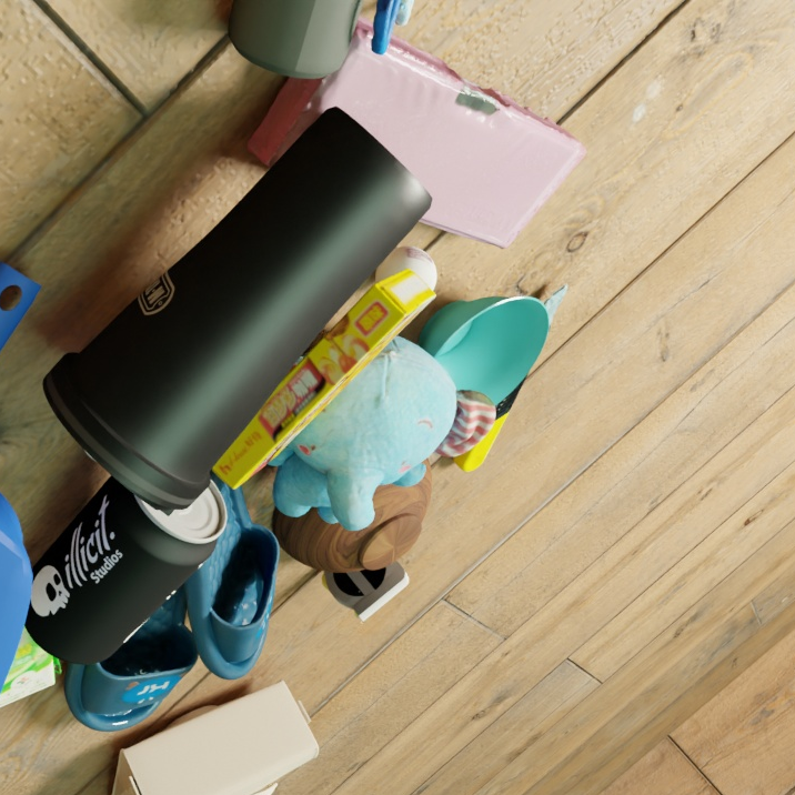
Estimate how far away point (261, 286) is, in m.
0.485
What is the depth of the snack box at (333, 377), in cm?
59.8
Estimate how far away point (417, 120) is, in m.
0.593
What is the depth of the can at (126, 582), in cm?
66.3
